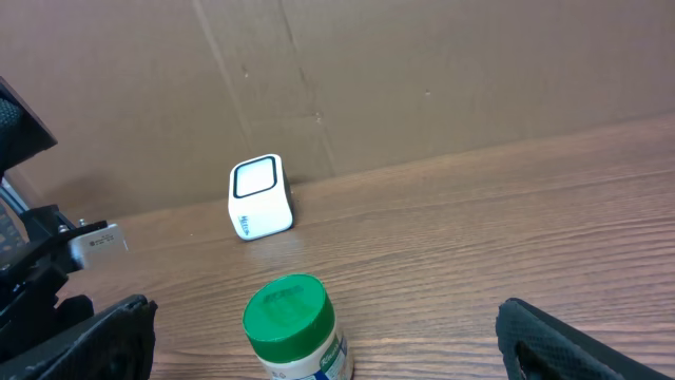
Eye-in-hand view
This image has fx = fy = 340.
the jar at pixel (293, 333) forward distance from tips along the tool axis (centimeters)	9
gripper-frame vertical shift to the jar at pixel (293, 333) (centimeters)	11 down
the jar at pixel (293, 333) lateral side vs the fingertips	left
